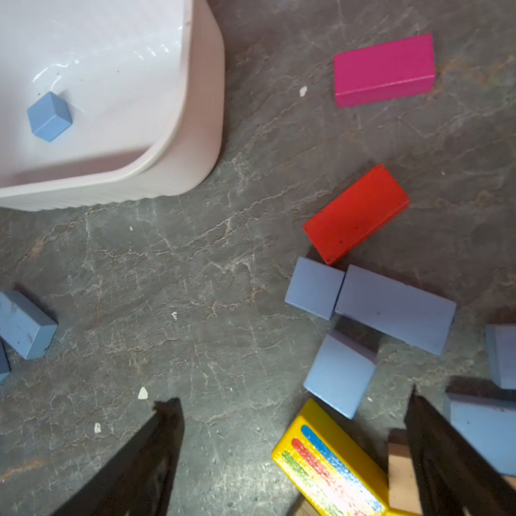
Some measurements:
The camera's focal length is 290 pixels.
Tell me how wide the small blue block @ column 48, row 113 is. Give it in mm.

Approximately 38 mm.

the white plastic tub @ column 131, row 59 vs the matte sky-blue cube @ column 344, row 366, which is further away

The white plastic tub.

Checking: how far is the small blue block @ column 48, row 113 from my camera right now? Give it in mm.

Approximately 259 mm.

